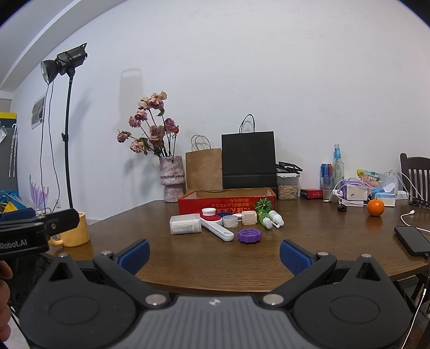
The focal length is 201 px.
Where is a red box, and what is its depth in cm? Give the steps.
Location: (225, 201)
Edges: (178, 203), (275, 199)
Size in the image = √((275 − 178)² + (203 − 199)²) = 97 px
Real size ≈ 32.0 cm
Depth = focal length × real size ÷ size in the image = 201 × 32.0 ÷ 97 = 66.3 cm
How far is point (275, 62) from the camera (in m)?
0.888
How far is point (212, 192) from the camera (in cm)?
87.4
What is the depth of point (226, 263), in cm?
35.1
